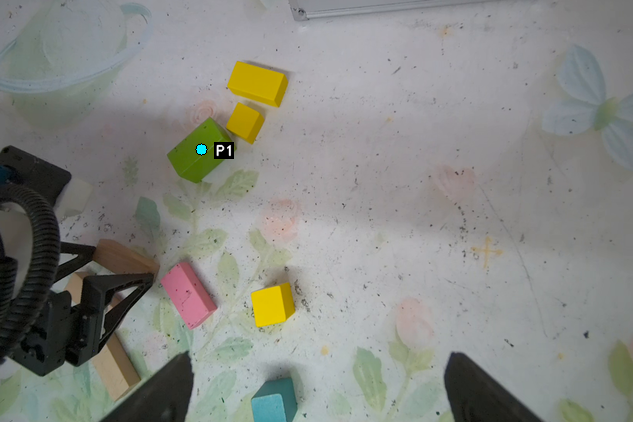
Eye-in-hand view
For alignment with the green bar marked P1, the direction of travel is left.
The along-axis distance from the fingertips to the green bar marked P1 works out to eight inches.
